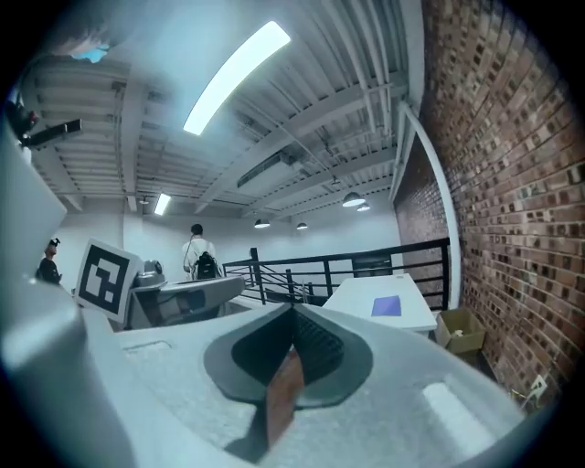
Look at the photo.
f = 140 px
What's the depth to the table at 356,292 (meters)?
0.95 meters
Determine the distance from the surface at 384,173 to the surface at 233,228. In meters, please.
5.80 meters
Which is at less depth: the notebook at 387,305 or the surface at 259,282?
the notebook at 387,305
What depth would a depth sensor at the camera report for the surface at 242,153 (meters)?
2.28 meters
